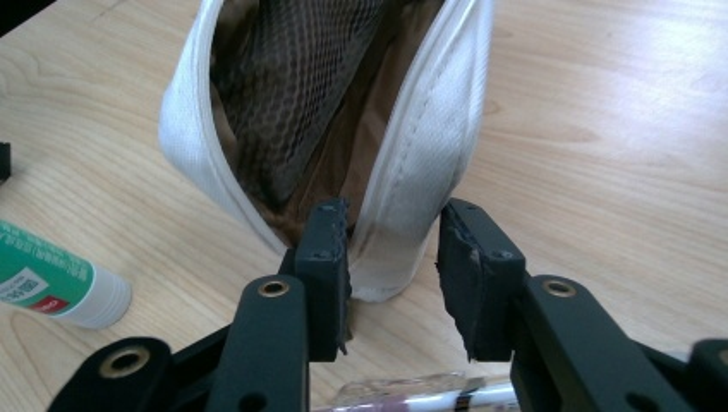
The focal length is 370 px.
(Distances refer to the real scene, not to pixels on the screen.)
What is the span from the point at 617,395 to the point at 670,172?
171mm

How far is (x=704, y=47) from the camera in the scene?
20.6 centimetres

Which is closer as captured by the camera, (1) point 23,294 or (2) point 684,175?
(1) point 23,294

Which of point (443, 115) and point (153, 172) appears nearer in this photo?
point (443, 115)

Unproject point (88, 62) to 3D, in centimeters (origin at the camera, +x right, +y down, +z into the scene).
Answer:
(-21.7, -11.3, 29.2)

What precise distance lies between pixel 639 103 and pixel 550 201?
3.15 inches

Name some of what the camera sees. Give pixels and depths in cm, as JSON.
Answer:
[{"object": "white pouch", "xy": [430, 163], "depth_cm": 8.7}]

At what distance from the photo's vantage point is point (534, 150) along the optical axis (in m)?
0.188

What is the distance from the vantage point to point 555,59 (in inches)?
8.60

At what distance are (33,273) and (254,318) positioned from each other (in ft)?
0.412

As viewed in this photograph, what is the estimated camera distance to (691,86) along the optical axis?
19.4cm

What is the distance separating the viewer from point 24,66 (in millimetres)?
304

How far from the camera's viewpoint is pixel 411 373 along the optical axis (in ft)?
0.475

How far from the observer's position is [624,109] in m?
0.193

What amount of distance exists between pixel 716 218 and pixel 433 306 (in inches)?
4.96

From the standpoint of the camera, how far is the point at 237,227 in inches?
7.54

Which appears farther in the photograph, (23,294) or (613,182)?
(613,182)

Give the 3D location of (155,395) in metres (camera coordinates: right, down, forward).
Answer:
(-0.028, 0.026, 0.051)
